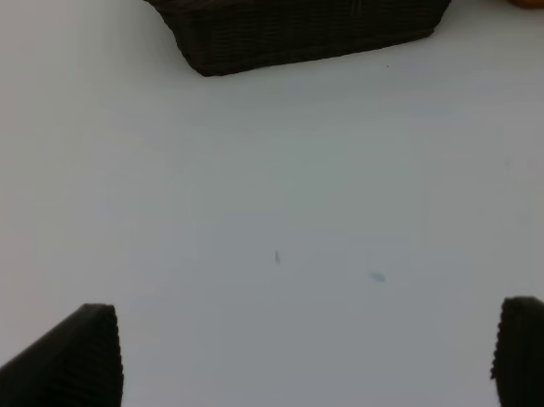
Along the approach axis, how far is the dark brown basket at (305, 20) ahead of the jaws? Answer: 40cm
